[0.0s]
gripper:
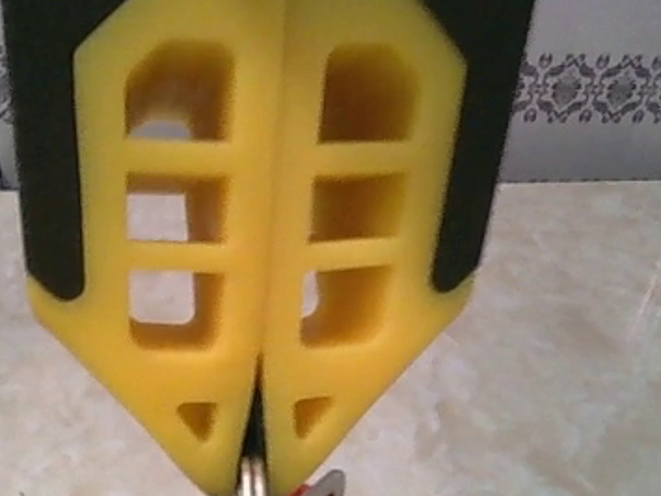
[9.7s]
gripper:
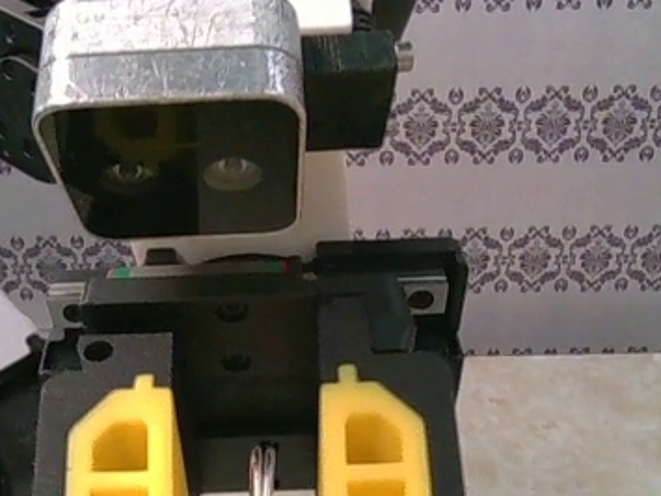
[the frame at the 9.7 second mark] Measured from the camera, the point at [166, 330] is 16 cm away.
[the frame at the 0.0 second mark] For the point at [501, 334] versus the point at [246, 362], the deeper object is the point at [501, 334].
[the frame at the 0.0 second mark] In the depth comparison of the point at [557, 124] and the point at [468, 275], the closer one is the point at [468, 275].
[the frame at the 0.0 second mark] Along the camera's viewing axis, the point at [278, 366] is 8 cm out.
